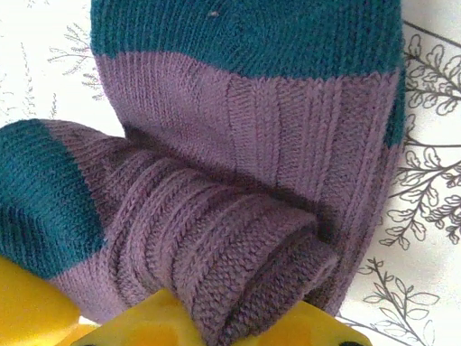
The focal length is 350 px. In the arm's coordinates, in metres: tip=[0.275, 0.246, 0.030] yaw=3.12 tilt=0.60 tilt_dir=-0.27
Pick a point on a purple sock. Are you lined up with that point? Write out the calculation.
Purple sock: at (247, 131)
Spot straight below the gripper: (257, 261)
Offset right in the picture ≈ 0.003 m
Offset up in the picture ≈ 0.045 m
Picture right, in the arm's axes = (cos(yaw), sin(yaw)) = (cos(3.12), sin(3.12)) = (-1.000, 0.022)
Picture up, in the arm's axes = (-sin(yaw), cos(yaw)) = (-0.022, -1.000)
Move = offset right × picture right + offset up × picture up = 0.003 × (-1.000, 0.022) + 0.045 × (-0.022, -1.000) = (-0.004, -0.045) m
New position = tip + move = (0.275, 0.246) + (-0.004, -0.045) = (0.271, 0.201) m
Distance to move = √((-0.004)² + (-0.045)²) = 0.045 m
Lined up (within 0.02 m)? 0.045 ≥ 0.02, so no
